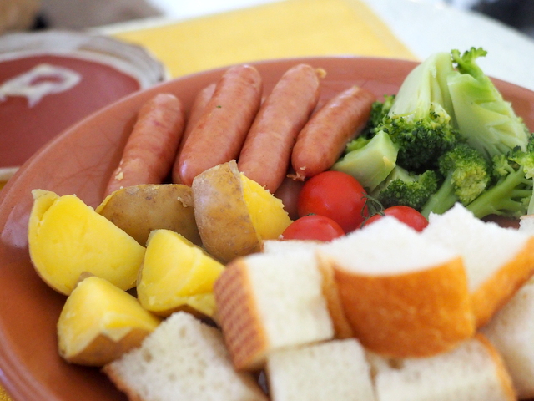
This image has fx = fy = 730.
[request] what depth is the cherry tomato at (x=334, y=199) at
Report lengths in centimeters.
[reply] 31.4 cm
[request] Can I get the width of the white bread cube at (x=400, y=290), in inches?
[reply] 1.5 in
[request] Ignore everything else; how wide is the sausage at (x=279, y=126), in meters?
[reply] 0.020 m
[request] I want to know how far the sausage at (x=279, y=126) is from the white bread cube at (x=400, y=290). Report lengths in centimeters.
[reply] 12.3 cm
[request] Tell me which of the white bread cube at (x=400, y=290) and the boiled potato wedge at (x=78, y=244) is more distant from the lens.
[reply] the boiled potato wedge
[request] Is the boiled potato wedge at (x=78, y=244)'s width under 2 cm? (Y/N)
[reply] N
